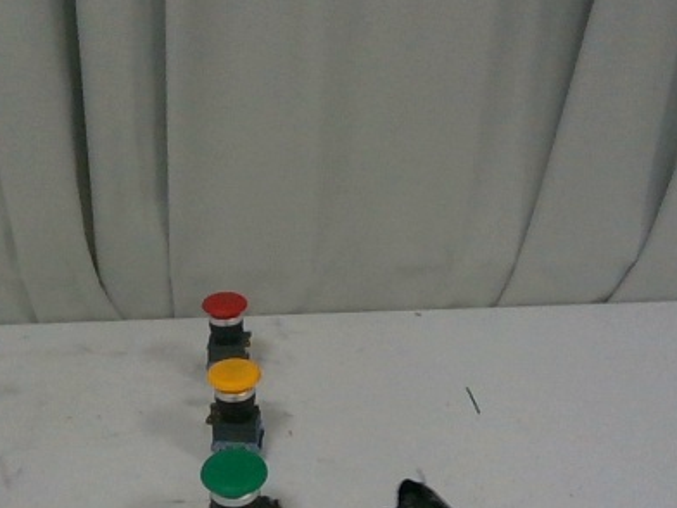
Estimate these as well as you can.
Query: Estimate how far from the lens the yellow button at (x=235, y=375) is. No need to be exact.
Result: 48 cm
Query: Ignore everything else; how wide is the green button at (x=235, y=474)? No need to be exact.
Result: 4 cm
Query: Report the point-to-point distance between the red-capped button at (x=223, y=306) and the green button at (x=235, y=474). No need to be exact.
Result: 21 cm
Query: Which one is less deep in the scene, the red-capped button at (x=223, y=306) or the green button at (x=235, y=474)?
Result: The green button
